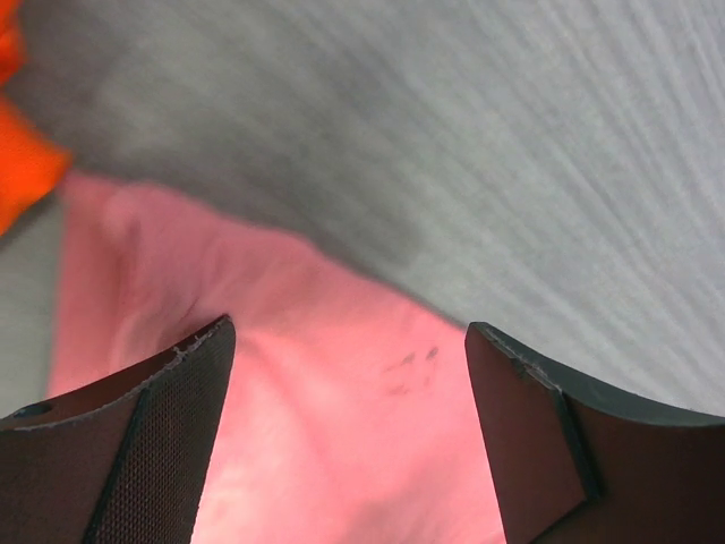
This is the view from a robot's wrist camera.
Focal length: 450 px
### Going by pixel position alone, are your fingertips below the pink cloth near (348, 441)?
No

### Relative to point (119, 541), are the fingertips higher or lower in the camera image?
Higher

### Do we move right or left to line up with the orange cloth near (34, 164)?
Left

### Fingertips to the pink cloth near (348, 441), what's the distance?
About 7.5 centimetres

